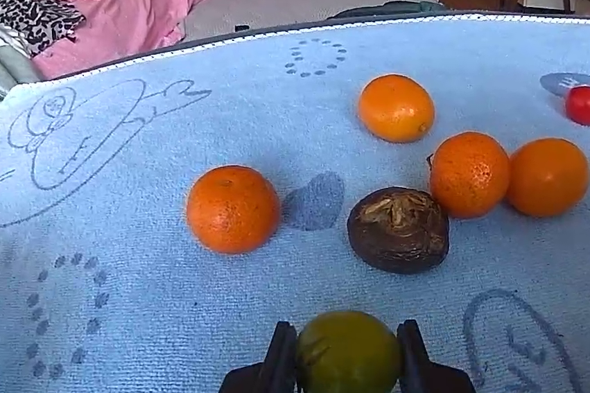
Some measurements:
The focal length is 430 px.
To drag a selection box from the center of the red tomato at (587, 103) to the center of the orange at (233, 209) in top-origin pixel coordinates, would the y displacement be positive or negative?
Options: positive | negative
positive
Sweeping the red tomato at (587, 103) away from the orange at (233, 209) means moving it which way in the image, right or left?
Options: left | right
right
If you crop this photo a little at a time from the bottom edge, which of the red tomato at (587, 103) or the orange at (233, 209) gets cut off first?
Options: the orange | the red tomato
the orange
Sweeping your eyes across the image from left to right, which do you reach first, the red tomato at (587, 103) or the orange at (233, 209)?
Options: the orange | the red tomato
the orange
